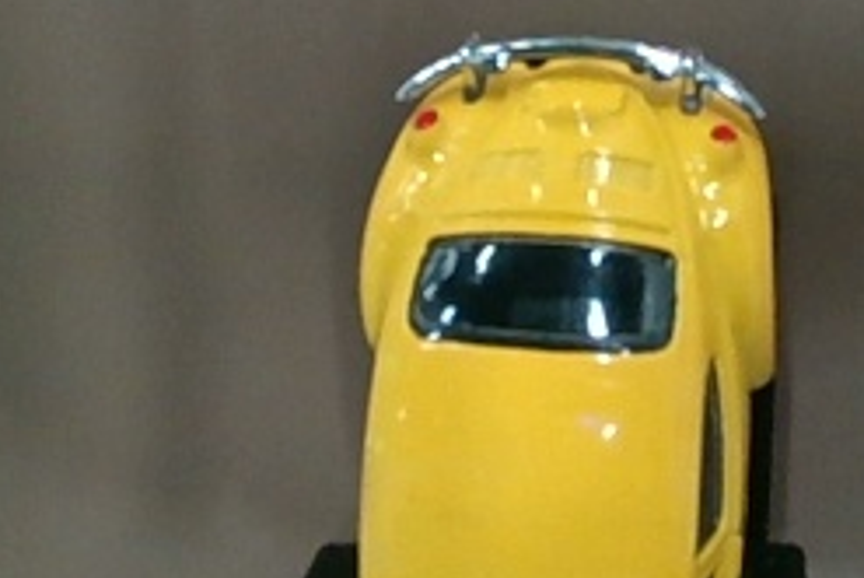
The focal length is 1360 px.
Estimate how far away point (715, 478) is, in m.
0.137
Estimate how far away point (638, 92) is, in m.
0.144
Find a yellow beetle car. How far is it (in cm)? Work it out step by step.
Pixel: (564, 267)
Endpoints: (364, 484), (745, 486)
Size in pixels = √((745 - 364)² + (486 - 484)²) = 381 px
True size ≈ 3.8 cm
Depth = focal length × true size / size in pixels = 1360 × 3.8 / 381 = 13.6 cm
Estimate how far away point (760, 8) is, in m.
0.155
